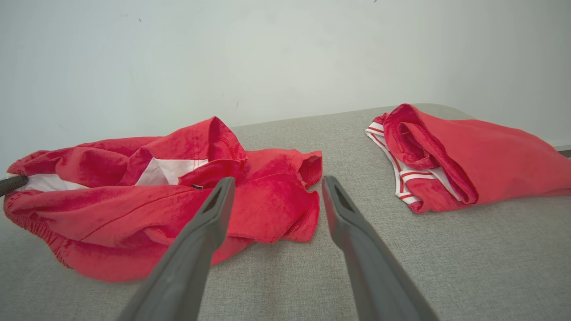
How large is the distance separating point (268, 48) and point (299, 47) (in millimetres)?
80

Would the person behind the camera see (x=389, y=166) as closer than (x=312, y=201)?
No

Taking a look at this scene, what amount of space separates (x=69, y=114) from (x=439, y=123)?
0.94 m

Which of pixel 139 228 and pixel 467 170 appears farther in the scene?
pixel 467 170

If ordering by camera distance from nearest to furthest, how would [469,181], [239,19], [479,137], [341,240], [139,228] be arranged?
[341,240]
[139,228]
[469,181]
[479,137]
[239,19]

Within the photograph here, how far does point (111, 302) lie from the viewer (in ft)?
0.62

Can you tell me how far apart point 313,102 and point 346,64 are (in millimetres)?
130

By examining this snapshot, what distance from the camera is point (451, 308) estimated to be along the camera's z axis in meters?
0.15

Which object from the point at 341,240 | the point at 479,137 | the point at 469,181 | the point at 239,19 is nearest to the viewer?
the point at 341,240

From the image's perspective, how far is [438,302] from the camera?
158 millimetres

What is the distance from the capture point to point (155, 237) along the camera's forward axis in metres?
0.18

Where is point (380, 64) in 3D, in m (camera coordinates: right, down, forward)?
(0.253, -0.300, 0.577)

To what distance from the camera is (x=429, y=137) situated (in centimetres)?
24.3

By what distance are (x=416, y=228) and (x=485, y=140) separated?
135 mm

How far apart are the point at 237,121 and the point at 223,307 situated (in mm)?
567

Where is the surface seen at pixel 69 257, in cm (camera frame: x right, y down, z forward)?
(-20.0, 7.5, 19.0)

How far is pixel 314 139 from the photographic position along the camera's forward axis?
357 mm

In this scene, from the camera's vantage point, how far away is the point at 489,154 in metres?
0.22

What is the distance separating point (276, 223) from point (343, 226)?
11.7 centimetres

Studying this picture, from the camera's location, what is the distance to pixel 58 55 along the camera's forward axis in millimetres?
549

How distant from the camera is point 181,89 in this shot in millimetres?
609

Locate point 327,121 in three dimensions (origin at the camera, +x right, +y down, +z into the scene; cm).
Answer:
(8.2, -10.8, 42.7)

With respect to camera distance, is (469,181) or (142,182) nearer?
(469,181)
